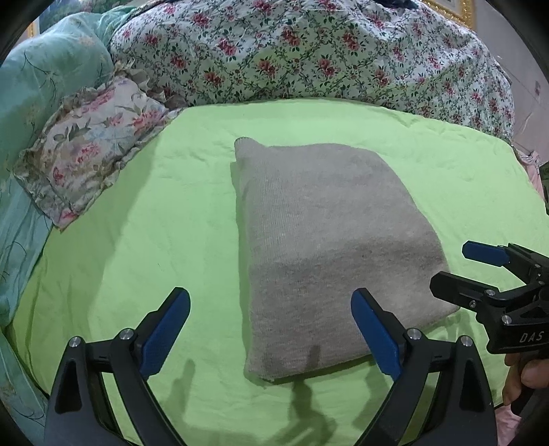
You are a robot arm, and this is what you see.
> What is the true 3D distance from pixel (101, 228) to pixel (319, 355)? [cm] No need to be exact.
39
> Is it pixel (430, 197) or pixel (316, 128) that's farther from the camera?
pixel (316, 128)
> For this photo, is pixel (102, 158) or pixel (319, 355) closer to the camera?
pixel (319, 355)
> Give me the direct distance from pixel (316, 128) to pixel (104, 233). [cm] No need to be exact.
45
> From this vantage point, how far off is pixel (161, 303)? [cm] No need to be exact.
21
